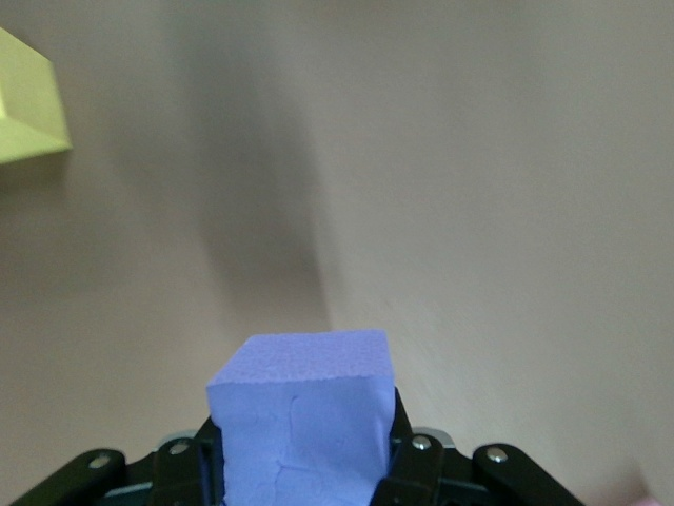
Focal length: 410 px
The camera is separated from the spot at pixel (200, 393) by 30 centimeters.
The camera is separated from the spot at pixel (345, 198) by 30 centimeters.
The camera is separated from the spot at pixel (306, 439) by 12 centimeters.
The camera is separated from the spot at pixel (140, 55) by 30 centimeters.
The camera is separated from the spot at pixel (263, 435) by 12 centimeters.
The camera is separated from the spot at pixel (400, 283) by 30 centimeters.
